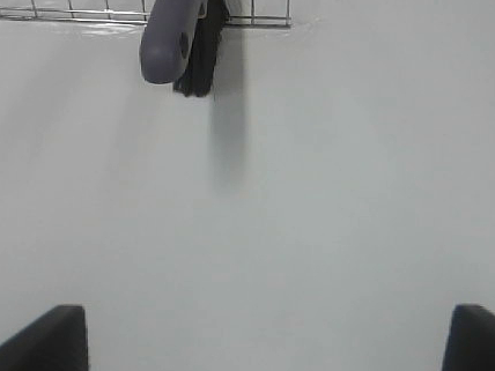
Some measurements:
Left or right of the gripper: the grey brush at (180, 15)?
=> Confirmed: left.
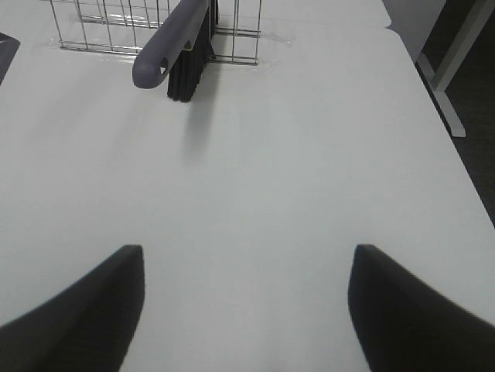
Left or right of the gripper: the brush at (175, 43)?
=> Confirmed: left.
